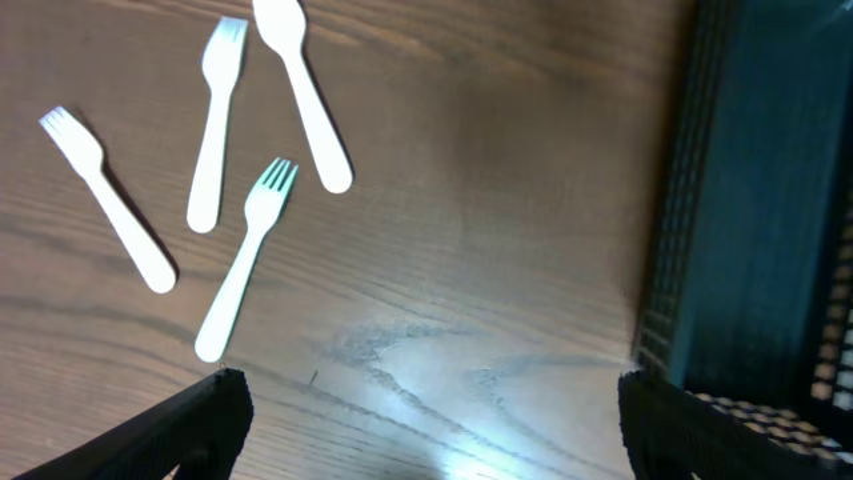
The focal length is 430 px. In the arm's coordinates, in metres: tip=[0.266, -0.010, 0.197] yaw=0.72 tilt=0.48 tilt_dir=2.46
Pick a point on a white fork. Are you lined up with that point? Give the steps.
White fork: pixel (223, 52)
Spot straight below the gripper: (453, 293)
Gap right in the picture ≈ -0.171 m
Gap up in the picture ≈ 0.173 m
Picture right, in the arm's axes = (cos(yaw), sin(yaw)) = (cos(0.72), sin(0.72)) = (0.752, 0.659)
Picture up, in the arm's axes = (-sin(yaw), cos(yaw)) = (-0.659, 0.752)
Move = gap right × picture right + gap up × picture up = -0.171 × (0.752, 0.659) + 0.173 × (-0.659, 0.752) = (-0.243, 0.017) m
Goal = tip + move = (0.266, -0.010) + (-0.243, 0.017) = (0.023, 0.007) m
Distance to move = √((-0.243)² + 0.017²) = 0.244 m
Lined up (within 0.02 m)? 0.244 ≥ 0.02, so no
